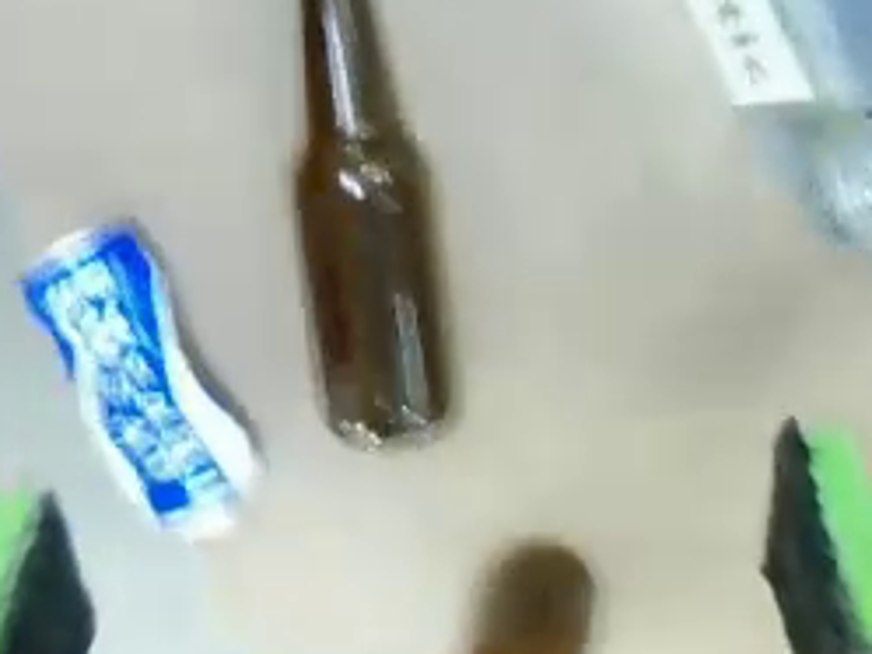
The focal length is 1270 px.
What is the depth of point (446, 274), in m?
0.52
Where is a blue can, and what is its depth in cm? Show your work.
Position in the image: (187, 456)
Edges: (67, 237), (219, 529)
Size in the image = √((219 − 67)² + (529 − 237)²) = 329 px
True size ≈ 13.6 cm
Distance = focal length × true size / size in the image = 1270 × 13.6 / 329 = 52.5 cm
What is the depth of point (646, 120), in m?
0.49
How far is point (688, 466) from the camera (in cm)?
50.5
